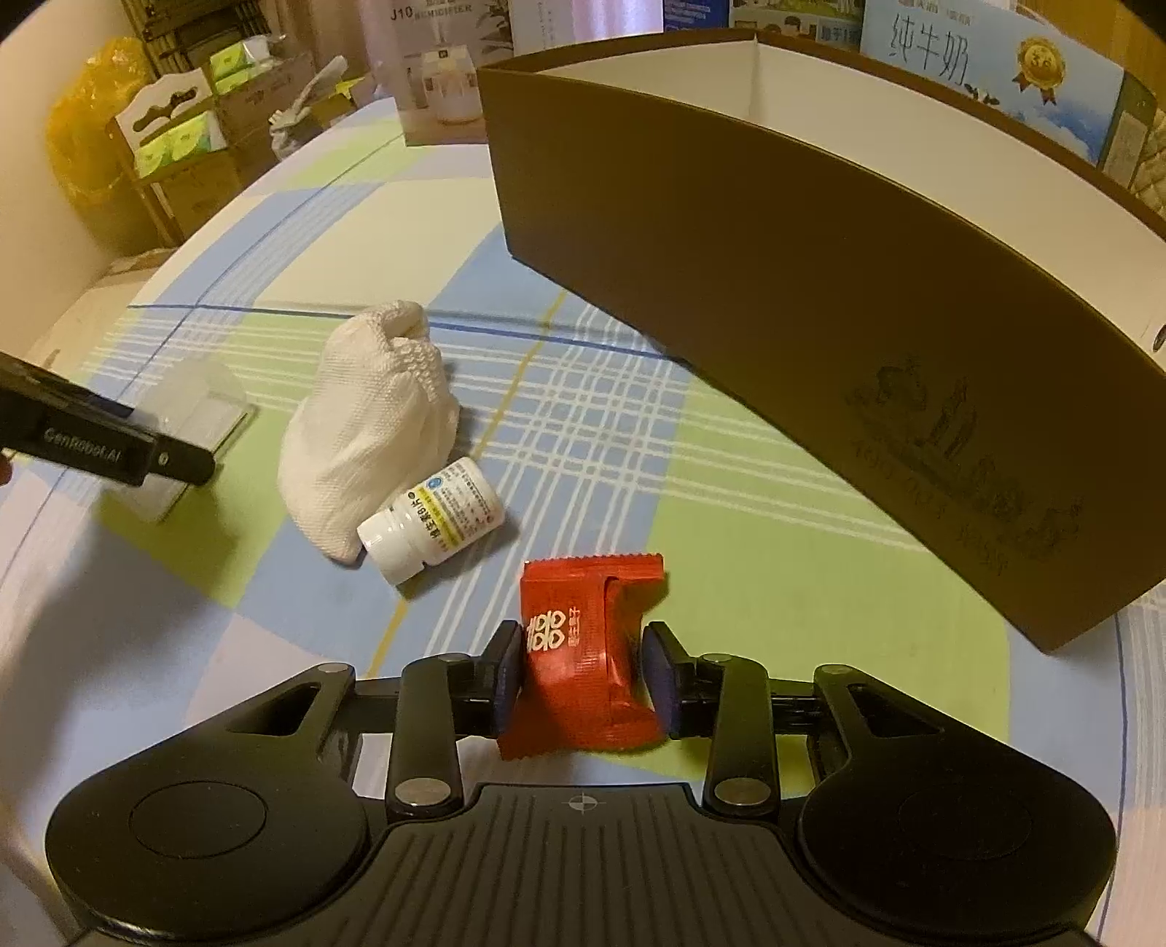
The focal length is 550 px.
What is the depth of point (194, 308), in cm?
31.3
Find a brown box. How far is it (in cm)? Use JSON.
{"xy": [917, 284], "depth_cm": 12.1}
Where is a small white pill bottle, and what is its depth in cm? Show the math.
Location: (451, 508)
Endpoints: (372, 559), (490, 484)
Size in the image = √((490 - 372)² + (559 - 484)²) = 140 px
True size ≈ 4.7 cm
Depth = focal length × true size / size in the image = 550 × 4.7 / 140 = 18.5 cm
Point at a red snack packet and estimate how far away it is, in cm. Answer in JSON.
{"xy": [576, 701], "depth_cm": 12.7}
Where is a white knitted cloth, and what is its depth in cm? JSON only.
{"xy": [374, 425], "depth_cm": 17.6}
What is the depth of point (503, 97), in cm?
19.6
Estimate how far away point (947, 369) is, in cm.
13.0
